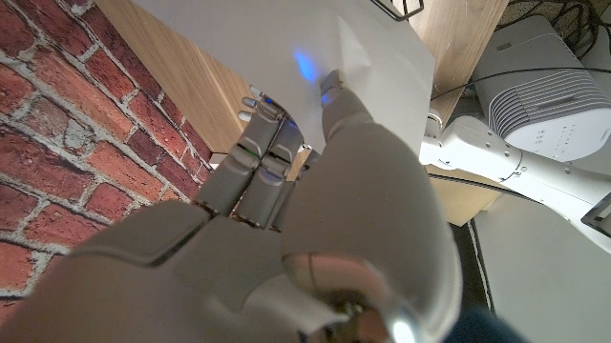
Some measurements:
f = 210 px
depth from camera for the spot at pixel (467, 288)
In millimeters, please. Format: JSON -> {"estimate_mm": 1545}
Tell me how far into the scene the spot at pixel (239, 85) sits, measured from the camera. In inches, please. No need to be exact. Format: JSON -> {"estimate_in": 20}
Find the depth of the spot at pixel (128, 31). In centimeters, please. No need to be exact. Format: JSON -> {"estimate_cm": 45}
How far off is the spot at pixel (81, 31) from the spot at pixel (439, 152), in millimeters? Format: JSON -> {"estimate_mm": 683}
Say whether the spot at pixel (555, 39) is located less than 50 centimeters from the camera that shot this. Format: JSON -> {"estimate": false}
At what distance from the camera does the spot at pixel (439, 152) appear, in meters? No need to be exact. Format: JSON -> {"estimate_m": 0.37}
